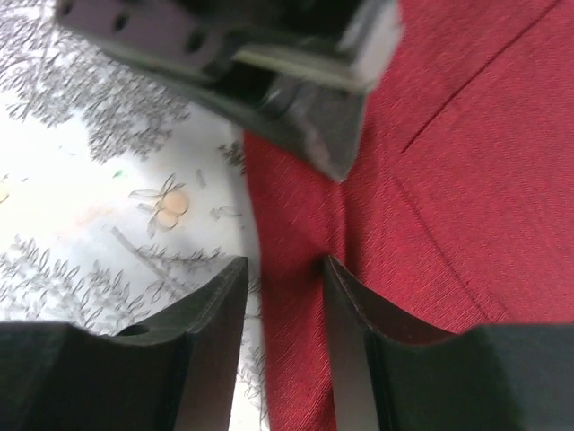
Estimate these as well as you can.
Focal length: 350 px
**Is distance camera to the spot at (264,354) smaller than 9 cm?**
No.

**Please report the distance between the lens and the spot at (82,68).**
11.7 cm.

**Estimate how far from the lens the spot at (55,309) is.**
13.8 cm.

**Given the spot at (250,357) and the spot at (82,127), return the one farther from the camera.**
The spot at (250,357).

**Camera-to-spot at (514,312) range?**
20.2 cm.

**Depth of the spot at (48,137) from the viewer?**
12.0 cm.

**Work out how far the spot at (48,137) is from the spot at (250,357).**
12.4 cm.

